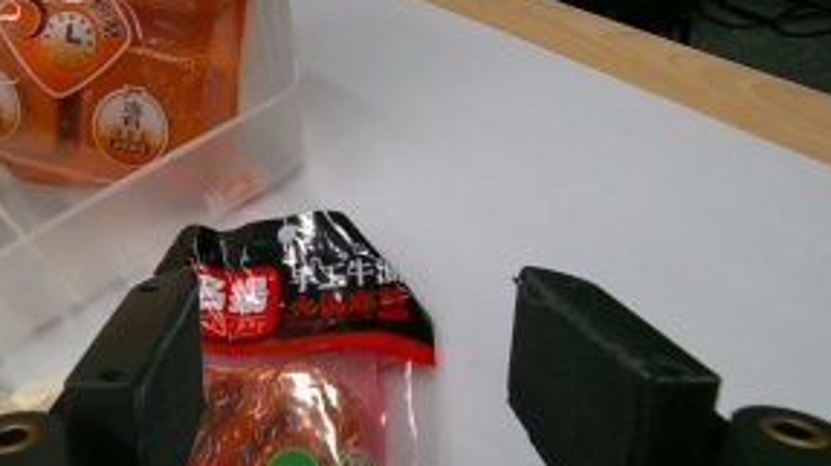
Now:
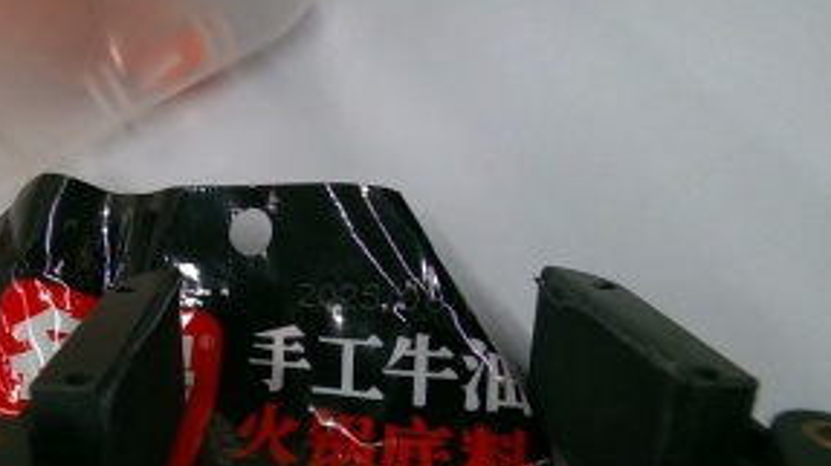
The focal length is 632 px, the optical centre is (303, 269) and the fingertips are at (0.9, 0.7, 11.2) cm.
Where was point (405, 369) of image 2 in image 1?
[354, 272]
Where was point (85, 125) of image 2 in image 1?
[201, 216]
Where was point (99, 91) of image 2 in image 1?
[212, 199]
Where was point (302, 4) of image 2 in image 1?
[294, 162]
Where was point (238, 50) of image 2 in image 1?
[269, 180]
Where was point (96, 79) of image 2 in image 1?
[211, 194]
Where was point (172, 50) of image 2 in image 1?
[241, 182]
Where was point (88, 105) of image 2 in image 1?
[206, 207]
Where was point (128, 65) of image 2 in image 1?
[224, 188]
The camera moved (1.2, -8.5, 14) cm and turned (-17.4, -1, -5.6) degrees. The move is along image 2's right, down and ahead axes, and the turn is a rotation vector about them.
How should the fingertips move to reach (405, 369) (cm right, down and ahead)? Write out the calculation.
In image 1: (354, 272)
Lens distortion: small
With the camera's turn undone = (354, 272) rotated by (17.4, 1, 5.6) degrees = (377, 80)
Shift in y = 80 - 369 = -289 px
Pixels from centre = 80 - 269 = -189 px
Depth = (focal length * move down - pixels from centre * move ahead) / shift = (632 * (-8.5) - (-189) * 14) / (-289) = (-5372 - (-2646)) / (-289) = -2726 / (-289) = 9.4 cm
Right of the camera = (x - centre x) * depth / focal length = (405 - 303) * 9.4 / 632 = 1.5 cm
Down from the camera = (y - centre y) * depth / focal length = (369 - 269) * 9.4 / 632 = 1.5 cm
Offset = (right, down, depth) - fingertips = (1.5, 1.5, 9.4) - (0.9, 0.7, 11.2) = (0.6, 0.8, -1.8) cm
Between the fingers? yes
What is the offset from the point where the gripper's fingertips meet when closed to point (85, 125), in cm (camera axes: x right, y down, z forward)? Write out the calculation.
In image 1: (201, 216)
Lens distortion: small
With the camera's turn undone = (201, 216) rotated by (17.4, 1, 5.6) degrees = (221, 2)
Shift in x = 221 - 85 = 136 px
Pixels from centre = 221 - 303 = -82 px
Depth = (focal length * move right - pixels from centre * move ahead) / shift = (632 * 1.2 - (-82) * 14) / 136 = (758.4 - (-1148)) / 136 = 1906.4 / 136 = 14.0 cm
Right of the camera = (x - centre x) * depth / focal length = (85 - 303) * 14.0 / 632 = -4.8 cm
Down from the camera = (y - centre y) * depth / focal length = (125 - 269) * 14.0 / 632 = -3.2 cm
Offset = (right, down, depth) - fingertips = (-4.8, -3.2, 14.0) - (0.9, 0.7, 11.2) = (-5.7, -3.9, 2.8) cm
Between the fingers? no
